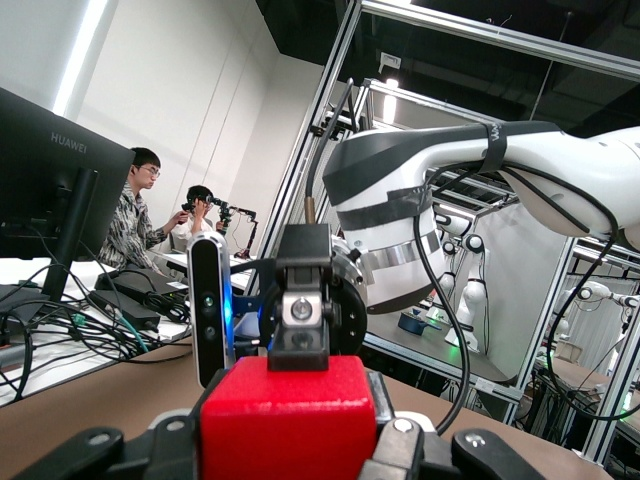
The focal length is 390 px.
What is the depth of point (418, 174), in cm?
37.3
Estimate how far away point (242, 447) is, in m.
0.10
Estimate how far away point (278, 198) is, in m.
1.39
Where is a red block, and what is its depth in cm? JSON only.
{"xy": [283, 425], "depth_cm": 10.4}
